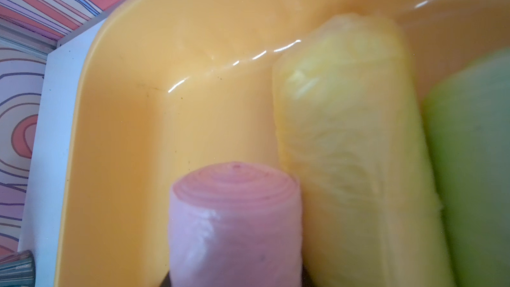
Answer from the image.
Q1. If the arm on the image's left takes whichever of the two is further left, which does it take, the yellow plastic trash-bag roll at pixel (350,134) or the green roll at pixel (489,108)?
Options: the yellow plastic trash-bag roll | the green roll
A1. the yellow plastic trash-bag roll

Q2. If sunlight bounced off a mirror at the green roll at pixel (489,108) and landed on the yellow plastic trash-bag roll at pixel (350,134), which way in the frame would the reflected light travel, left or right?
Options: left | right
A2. left

